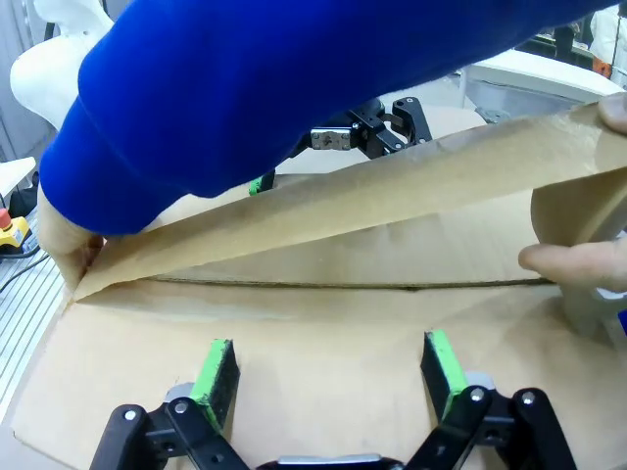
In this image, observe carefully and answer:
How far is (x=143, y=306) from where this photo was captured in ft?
1.04

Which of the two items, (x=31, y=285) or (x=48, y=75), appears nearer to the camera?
(x=48, y=75)

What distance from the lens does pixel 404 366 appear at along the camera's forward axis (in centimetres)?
25.9

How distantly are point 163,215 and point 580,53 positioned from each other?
6375 mm

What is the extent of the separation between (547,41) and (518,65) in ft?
16.41

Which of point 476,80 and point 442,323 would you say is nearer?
point 442,323

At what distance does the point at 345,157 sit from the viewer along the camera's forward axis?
0.53 m

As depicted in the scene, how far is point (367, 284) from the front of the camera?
0.32m

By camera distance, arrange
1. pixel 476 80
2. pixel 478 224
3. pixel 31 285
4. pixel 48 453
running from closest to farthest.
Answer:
pixel 48 453 < pixel 478 224 < pixel 31 285 < pixel 476 80

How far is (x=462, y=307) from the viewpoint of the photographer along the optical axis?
0.972 ft

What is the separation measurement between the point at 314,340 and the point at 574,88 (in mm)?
1555

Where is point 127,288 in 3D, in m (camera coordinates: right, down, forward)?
(-0.196, 0.046, 0.337)

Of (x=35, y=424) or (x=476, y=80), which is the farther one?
(x=476, y=80)

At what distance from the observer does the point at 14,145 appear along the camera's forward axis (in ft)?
7.82

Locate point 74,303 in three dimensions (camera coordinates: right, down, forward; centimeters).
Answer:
(-26.1, 6.4, 32.3)

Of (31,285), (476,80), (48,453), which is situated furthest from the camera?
(476,80)

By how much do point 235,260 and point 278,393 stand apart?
0.501 feet

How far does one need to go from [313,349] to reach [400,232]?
16.5 cm

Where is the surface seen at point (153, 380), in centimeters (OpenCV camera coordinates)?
(-12.4, 10.5, 24.1)

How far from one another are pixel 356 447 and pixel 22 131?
3821 millimetres

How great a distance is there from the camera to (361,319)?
296 millimetres

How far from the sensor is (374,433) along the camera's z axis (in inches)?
8.69

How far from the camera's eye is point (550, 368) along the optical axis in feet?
0.81
